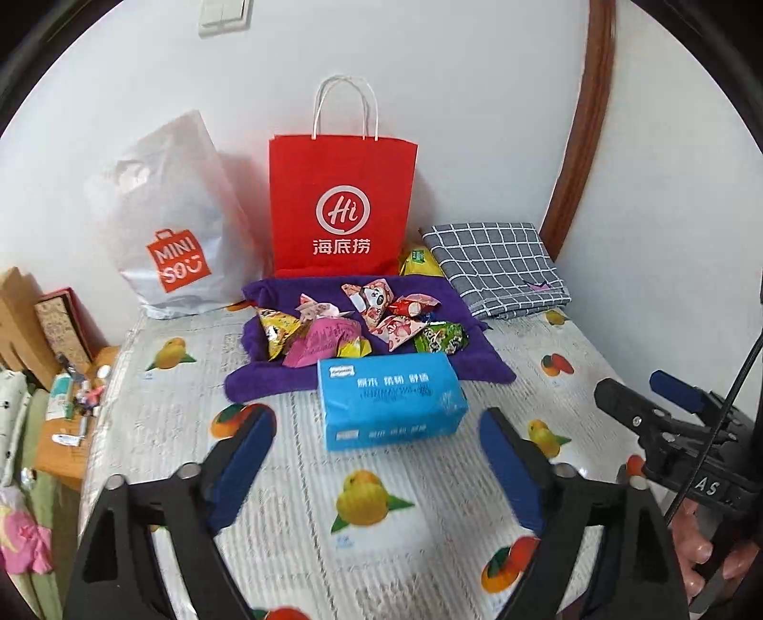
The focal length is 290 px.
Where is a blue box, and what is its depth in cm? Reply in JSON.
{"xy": [385, 399], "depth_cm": 29.1}
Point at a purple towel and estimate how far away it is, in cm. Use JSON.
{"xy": [478, 362], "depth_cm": 38.8}
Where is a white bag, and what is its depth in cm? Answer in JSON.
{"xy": [170, 220], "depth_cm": 31.5}
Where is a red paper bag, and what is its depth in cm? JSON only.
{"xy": [340, 192], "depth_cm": 40.9}
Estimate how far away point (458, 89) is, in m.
0.40
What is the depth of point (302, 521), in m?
0.23
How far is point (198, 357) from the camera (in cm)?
37.1
